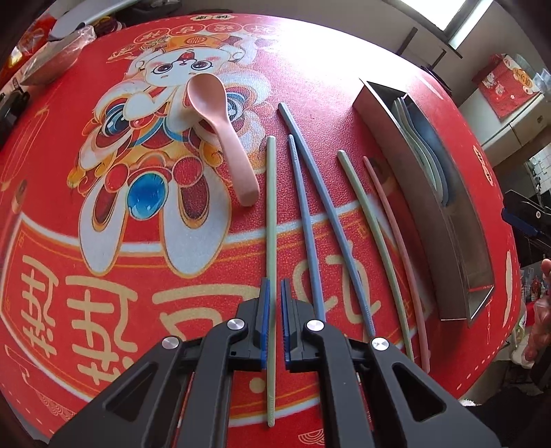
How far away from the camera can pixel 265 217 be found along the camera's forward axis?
150mm

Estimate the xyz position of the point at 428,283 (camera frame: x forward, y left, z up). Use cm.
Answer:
(16.1, -15.0, -5.3)

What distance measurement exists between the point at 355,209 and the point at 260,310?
120mm

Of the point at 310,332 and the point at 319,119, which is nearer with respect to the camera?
the point at 310,332

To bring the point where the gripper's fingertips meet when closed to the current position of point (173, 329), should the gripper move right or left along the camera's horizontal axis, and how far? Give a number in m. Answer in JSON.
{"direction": "left", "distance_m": 0.064}

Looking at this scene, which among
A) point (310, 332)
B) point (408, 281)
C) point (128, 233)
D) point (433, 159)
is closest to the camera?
point (310, 332)

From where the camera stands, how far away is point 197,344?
72mm

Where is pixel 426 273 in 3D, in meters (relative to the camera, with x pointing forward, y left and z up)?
(0.164, -0.148, -0.043)

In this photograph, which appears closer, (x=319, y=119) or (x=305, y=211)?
(x=305, y=211)

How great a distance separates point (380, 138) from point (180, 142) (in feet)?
0.656

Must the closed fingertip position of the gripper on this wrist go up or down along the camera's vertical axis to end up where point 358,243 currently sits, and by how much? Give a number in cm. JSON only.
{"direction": "up", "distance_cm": 2.3}

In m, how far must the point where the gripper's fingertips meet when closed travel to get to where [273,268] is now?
0.012

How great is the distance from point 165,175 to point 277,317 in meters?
0.132

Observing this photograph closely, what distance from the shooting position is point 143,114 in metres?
0.159

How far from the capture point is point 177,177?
14.6cm

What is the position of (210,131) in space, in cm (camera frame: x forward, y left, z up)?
(16.5, 5.5, 8.5)

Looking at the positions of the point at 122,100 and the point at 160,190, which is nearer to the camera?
the point at 160,190

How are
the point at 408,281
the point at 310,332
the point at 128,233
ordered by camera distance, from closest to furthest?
the point at 310,332 → the point at 128,233 → the point at 408,281

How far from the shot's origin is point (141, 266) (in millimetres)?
122

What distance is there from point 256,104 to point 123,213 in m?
0.158

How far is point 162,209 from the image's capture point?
0.137 meters

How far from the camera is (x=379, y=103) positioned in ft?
0.568

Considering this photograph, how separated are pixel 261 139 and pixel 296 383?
0.193 m

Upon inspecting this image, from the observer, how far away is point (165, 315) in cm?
11.6

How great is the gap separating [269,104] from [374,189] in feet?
0.438

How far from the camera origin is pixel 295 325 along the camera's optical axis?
0.265ft

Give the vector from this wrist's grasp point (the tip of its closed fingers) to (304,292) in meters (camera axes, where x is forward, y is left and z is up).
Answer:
(0.008, -0.021, -0.008)
